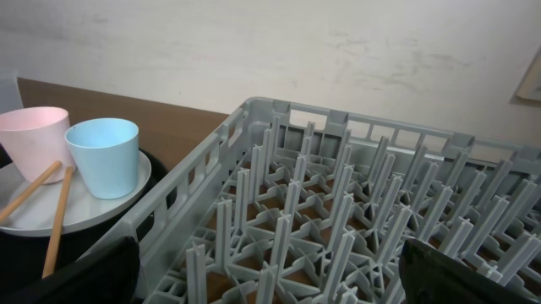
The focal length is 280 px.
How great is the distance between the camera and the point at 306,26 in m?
0.542

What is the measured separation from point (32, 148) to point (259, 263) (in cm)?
29.8

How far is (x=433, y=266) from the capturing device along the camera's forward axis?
0.077 metres

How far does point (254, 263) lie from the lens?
0.280m

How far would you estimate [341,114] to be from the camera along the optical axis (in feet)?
1.399

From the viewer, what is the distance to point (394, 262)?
28.9cm

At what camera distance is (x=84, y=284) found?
0.068m

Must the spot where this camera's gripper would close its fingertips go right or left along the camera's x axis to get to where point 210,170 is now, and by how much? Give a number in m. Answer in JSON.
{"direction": "left", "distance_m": 0.067}

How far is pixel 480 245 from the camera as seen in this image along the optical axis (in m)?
0.298

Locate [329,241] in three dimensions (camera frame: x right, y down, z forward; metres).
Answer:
(0.067, 0.100, 0.301)

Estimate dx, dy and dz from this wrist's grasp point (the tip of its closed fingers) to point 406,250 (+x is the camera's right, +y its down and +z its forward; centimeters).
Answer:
(4.7, -0.1, -0.3)

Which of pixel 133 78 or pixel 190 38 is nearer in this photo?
pixel 190 38

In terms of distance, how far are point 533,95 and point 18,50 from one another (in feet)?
3.817

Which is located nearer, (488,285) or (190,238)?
(488,285)

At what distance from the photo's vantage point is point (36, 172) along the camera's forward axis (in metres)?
0.342

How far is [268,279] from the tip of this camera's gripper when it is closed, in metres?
0.160

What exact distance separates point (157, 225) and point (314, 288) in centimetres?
15.3

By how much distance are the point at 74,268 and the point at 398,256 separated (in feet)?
1.003

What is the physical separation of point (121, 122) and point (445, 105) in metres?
0.600

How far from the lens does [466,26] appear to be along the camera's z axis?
19.56 inches

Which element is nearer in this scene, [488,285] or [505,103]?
[488,285]

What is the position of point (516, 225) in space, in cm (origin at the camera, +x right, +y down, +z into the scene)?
(27.6, 8.2, 30.1)

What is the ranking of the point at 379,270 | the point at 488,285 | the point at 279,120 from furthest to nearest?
the point at 279,120 → the point at 379,270 → the point at 488,285

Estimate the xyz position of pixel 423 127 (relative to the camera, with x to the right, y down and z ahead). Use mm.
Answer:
(220, -33, 386)

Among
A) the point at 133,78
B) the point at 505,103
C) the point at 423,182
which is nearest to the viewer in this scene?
the point at 423,182

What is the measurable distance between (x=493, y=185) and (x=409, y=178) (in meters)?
0.110

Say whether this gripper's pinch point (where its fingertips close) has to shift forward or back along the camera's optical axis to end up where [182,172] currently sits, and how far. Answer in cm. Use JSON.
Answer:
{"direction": "forward", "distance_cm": 16.2}
